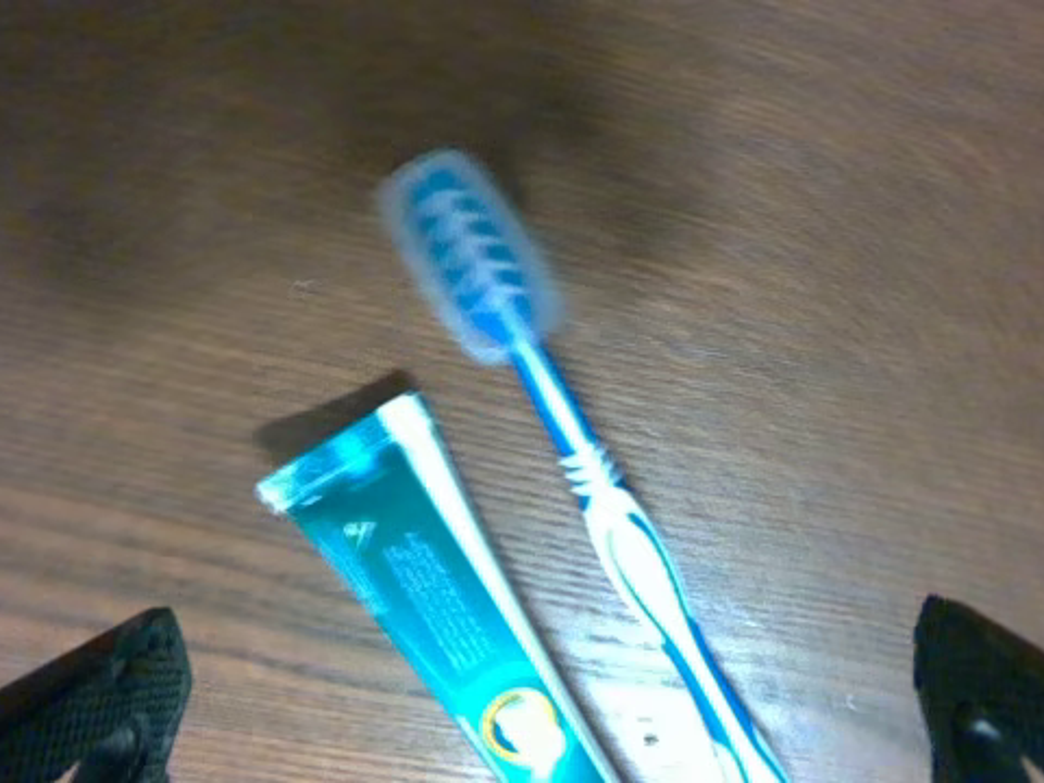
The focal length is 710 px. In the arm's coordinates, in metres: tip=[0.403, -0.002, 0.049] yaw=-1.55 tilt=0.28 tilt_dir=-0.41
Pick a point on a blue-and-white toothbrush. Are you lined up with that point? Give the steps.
Blue-and-white toothbrush: pixel (470, 253)
Where the gripper would land: (494, 506)
Offset right in the image ≈ -0.006 m
Offset up in the image ≈ 0.052 m
Image right, in the arm's axes = (cos(yaw), sin(yaw)) = (cos(-1.55), sin(-1.55)) = (0.021, -1.000)
Image up, in the arm's axes = (-sin(yaw), cos(yaw)) = (1.000, 0.021)
Move = offset right · image right + offset up · image up = -0.006 · (0.021, -1.000) + 0.052 · (1.000, 0.021) = (0.052, 0.007) m
Target = tip + move = (0.403, -0.002) + (0.052, 0.007) = (0.455, 0.005) m
Distance to move = √(0.052² + 0.007²) = 0.052 m
Lined up (within 0.02 m)? 0.052 ≥ 0.02, so no
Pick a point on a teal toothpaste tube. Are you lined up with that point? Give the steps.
Teal toothpaste tube: pixel (368, 492)
Where the gripper would land: (494, 506)
Offset right in the image ≈ -0.026 m
Offset up in the image ≈ 0.007 m
Image right, in the arm's axes = (cos(yaw), sin(yaw)) = (cos(-1.55), sin(-1.55)) = (0.021, -1.000)
Image up, in the arm's axes = (-sin(yaw), cos(yaw)) = (1.000, 0.021)
Move = offset right · image right + offset up · image up = -0.026 · (0.021, -1.000) + 0.007 · (1.000, 0.021) = (0.006, 0.026) m
Target = tip + move = (0.403, -0.002) + (0.006, 0.026) = (0.409, 0.024) m
Distance to move = √(0.006² + 0.026²) = 0.027 m
Lined up (within 0.02 m)? 0.027 ≥ 0.02, so no
